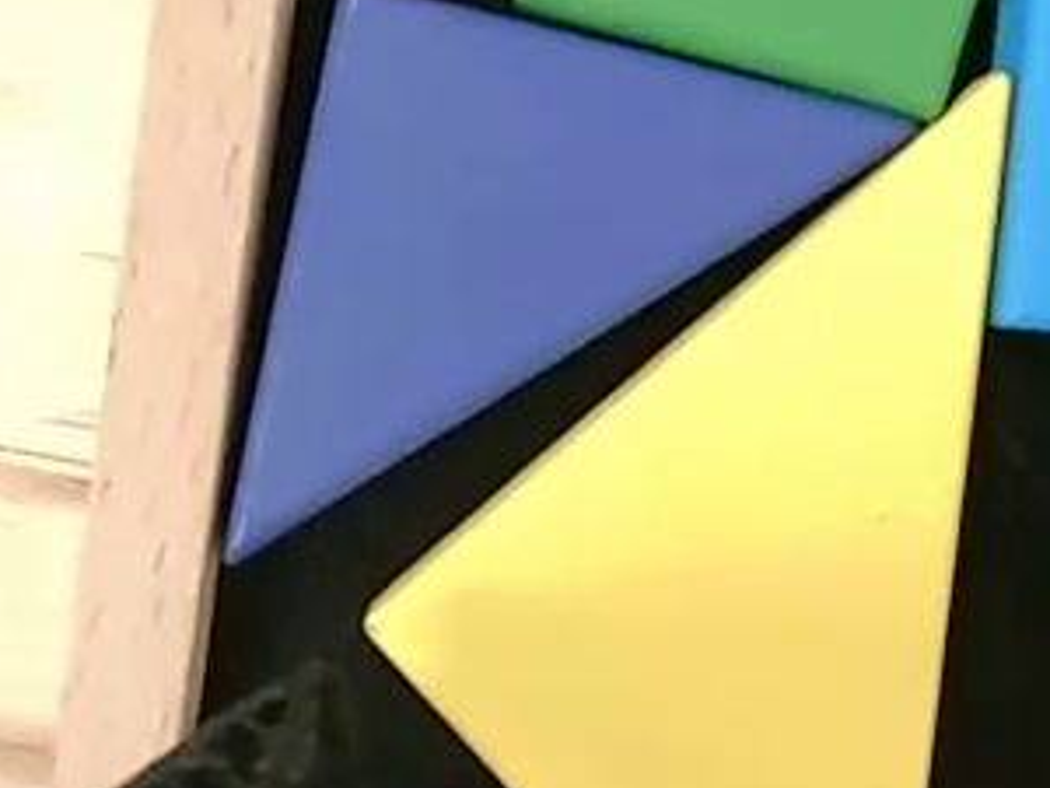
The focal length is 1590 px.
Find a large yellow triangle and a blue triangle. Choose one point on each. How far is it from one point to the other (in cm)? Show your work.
Large yellow triangle: pixel (684, 635), depth ≈ 13.9 cm
Blue triangle: pixel (512, 183), depth ≈ 13.1 cm
Difference in the image plane ≈ 4.1 cm
Depth difference = 13.9 - 13.1 = 0.8 cm
Distance = sqrt(difference in the image plane^2 + depth difference^2) = sqrt(4.1^2 + 0.8^2) = 4.2 cm
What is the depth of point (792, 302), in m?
0.133
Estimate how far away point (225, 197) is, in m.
0.133
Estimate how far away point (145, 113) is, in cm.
13.3
